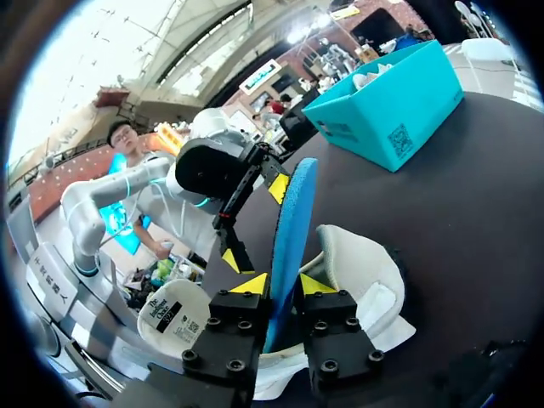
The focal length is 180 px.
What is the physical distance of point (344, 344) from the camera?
5.5 cm

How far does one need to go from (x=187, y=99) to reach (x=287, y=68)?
4.06 metres

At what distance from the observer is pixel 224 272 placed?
47.7 cm

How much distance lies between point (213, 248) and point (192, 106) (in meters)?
7.30

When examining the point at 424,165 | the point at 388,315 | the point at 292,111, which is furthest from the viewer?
the point at 292,111

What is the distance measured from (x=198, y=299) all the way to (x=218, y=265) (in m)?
0.46

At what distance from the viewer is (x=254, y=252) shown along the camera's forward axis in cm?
43.1

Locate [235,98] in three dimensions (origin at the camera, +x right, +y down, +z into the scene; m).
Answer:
(-1.922, -4.366, 5.886)

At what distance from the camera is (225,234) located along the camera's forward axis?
215 millimetres

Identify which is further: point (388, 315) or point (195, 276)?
point (195, 276)

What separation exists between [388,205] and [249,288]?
217 mm

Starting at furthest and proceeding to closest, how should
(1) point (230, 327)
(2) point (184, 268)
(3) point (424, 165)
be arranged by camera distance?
(2) point (184, 268)
(3) point (424, 165)
(1) point (230, 327)

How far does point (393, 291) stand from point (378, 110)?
0.23 m

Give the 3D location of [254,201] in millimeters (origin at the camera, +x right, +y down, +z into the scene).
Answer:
(-120, -30, 730)

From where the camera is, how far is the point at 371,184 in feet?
0.91

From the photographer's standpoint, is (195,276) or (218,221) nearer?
(218,221)

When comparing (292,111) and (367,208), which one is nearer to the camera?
(367,208)

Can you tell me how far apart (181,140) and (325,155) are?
5.22 meters

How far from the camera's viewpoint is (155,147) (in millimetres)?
3657

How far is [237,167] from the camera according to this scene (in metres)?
0.20

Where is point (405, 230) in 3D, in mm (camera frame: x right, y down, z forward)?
(145, 26, 176)

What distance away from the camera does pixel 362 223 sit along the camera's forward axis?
0.792ft

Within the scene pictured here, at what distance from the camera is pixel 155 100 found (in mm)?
3982
